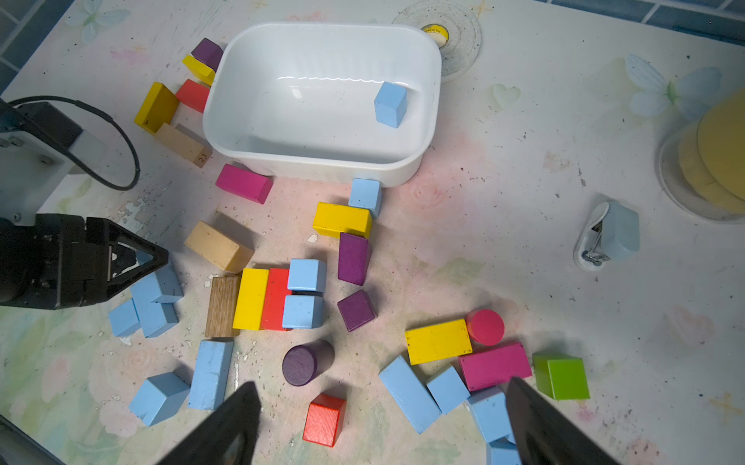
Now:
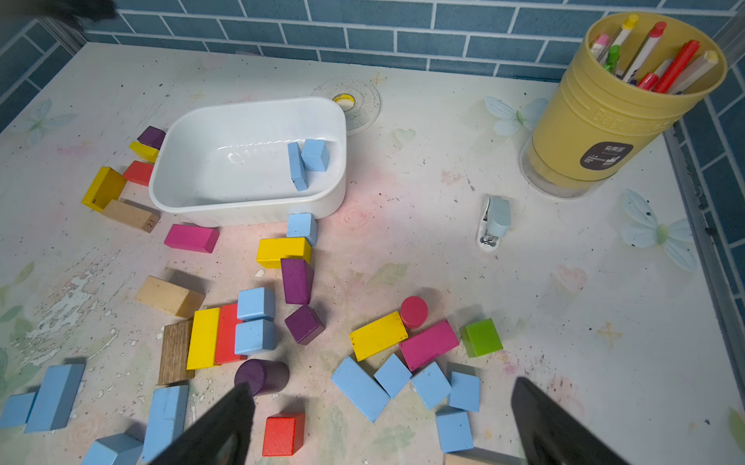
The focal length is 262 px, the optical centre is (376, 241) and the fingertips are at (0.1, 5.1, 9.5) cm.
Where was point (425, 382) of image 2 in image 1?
[487, 411]
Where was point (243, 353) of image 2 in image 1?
[290, 327]
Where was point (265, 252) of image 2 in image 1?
[322, 219]
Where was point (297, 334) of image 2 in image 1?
[349, 322]
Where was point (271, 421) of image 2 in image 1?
[313, 406]
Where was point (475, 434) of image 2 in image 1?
out of view
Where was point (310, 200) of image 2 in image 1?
[383, 169]
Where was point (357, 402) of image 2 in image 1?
[404, 407]
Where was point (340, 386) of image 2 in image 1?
[388, 384]
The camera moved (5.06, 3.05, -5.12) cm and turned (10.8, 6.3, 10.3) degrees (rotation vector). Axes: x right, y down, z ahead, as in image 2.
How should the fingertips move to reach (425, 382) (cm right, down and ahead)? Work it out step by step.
Same point in image 1: (487, 411)
Lens distortion: small
Without the rotation = (487, 411) rotated by (-10.8, -6.3, -10.3) degrees = (503, 456)
Parallax in x = 503 - 425 = 78 px
Pixels from centre = 503 - 376 = 127 px
Depth = (focal length * move right - pixels from centre * move ahead) / parallax = (262 * 5.06 - 127 * (-5.12)) / 78 = (1325.72 - (-650.24)) / 78 = 1975.96 / 78 = 25.3 cm
Right of the camera: about 4.8 cm
Down from the camera: about 12.7 cm
Offset = (right, down, depth) - fingertips = (4.8, 12.7, 25.3) - (0.1, 5.1, 9.5) = (4.7, 7.6, 15.8) cm
Between the fingers? no
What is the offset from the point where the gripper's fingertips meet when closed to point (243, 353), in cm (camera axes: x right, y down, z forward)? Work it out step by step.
Same point in image 1: (290, 327)
Lens distortion: small
Without the rotation = (290, 327) rotated by (-10.8, -6.3, -10.3) degrees = (271, 411)
Parallax in y = 411 - 353 = 58 px
Pixels from centre = 411 - 241 = 170 px
Depth = (focal length * move down - pixels from centre * move ahead) / parallax = (262 * 3.05 - 170 * (-5.12)) / 58 = (799.1 - (-870.4)) / 58 = 1669.5 / 58 = 28.8 cm
Right of the camera: about -14.7 cm
Down from the camera: about 11.5 cm
Offset = (right, down, depth) - fingertips = (-14.7, 11.5, 28.8) - (0.1, 5.1, 9.5) = (-14.8, 6.4, 19.3) cm
Between the fingers? no
